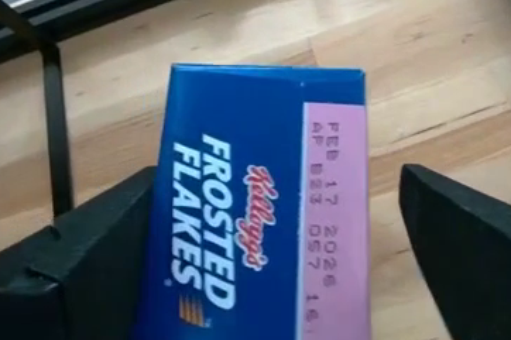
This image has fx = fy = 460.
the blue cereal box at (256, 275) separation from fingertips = 30 millimeters
